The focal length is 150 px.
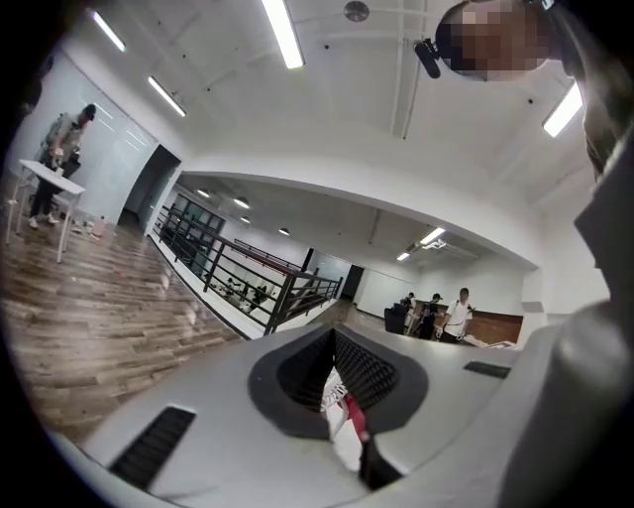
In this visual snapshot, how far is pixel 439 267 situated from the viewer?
479.1cm

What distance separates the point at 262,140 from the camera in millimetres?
2408

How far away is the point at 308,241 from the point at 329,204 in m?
2.38

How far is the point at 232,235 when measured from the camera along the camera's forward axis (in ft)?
23.11

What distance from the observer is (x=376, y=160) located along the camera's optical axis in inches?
72.70

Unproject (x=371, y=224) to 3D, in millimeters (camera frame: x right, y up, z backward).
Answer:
(1418, 771, -4944)

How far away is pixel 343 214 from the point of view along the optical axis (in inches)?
201.17

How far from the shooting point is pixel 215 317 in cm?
153.2

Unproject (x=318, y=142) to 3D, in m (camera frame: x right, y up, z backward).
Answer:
(-0.191, 1.691, -2.107)

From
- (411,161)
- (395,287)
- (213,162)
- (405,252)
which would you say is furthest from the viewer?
(395,287)

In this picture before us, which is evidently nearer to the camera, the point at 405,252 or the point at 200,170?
the point at 200,170

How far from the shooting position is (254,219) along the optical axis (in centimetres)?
701.8

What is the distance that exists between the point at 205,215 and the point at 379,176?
26.532 ft

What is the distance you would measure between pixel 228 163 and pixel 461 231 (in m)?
4.12

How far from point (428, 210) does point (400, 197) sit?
0.36 meters

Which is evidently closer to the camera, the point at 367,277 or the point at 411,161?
the point at 411,161

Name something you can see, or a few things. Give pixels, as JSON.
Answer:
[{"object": "black railing", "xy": [249, 279]}]

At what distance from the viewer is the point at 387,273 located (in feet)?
19.38
